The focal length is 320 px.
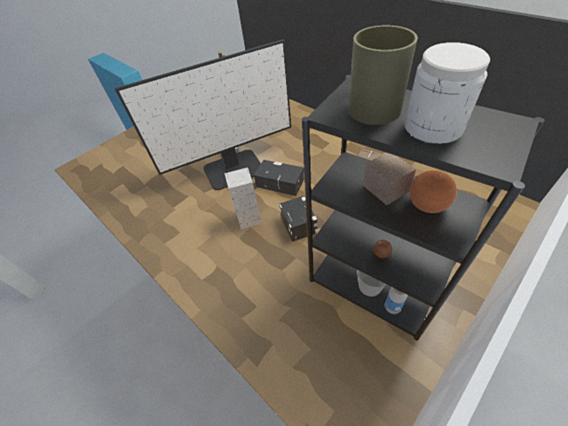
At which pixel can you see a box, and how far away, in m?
(280, 177), 1.158 m

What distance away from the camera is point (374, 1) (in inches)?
46.77

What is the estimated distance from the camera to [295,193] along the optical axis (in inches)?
45.85

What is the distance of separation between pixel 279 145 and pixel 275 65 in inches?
14.55

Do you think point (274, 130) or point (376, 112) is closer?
point (376, 112)

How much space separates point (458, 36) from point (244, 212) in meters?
0.927

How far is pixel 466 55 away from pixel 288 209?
70.1cm

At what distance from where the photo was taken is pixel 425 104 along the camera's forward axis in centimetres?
42.3

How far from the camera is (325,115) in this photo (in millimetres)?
530

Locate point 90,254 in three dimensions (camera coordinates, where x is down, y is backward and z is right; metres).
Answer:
(0.290, -2.238, -1.355)

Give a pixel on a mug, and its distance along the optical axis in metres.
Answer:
(380, 73), 0.440 metres

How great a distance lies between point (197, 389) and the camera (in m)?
1.623

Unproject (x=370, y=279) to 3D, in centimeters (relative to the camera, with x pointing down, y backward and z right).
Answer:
(19.0, -91.6, 24.9)

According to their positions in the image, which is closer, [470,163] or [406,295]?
[470,163]

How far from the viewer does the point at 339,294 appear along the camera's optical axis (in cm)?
90.6

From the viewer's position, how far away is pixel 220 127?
1.139 meters

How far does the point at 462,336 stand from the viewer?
813 mm

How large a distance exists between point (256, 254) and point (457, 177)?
78.8 cm

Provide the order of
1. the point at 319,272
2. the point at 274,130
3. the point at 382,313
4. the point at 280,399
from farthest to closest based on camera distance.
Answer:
the point at 274,130
the point at 319,272
the point at 382,313
the point at 280,399
